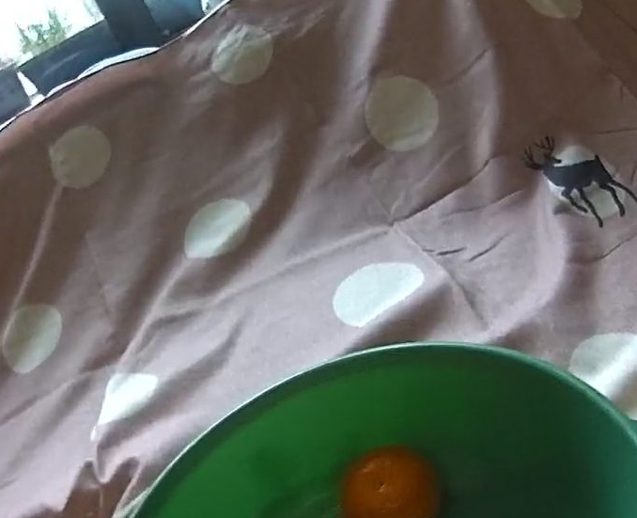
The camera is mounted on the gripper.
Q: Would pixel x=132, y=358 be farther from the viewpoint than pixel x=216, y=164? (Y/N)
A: N
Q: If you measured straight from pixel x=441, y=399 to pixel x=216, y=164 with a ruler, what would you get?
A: 374 millimetres
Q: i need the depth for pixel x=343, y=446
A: 260 millimetres
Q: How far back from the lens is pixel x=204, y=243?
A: 505 millimetres
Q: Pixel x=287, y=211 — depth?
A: 512 millimetres
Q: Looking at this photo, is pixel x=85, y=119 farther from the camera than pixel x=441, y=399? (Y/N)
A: Y
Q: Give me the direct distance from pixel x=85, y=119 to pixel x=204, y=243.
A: 208 millimetres
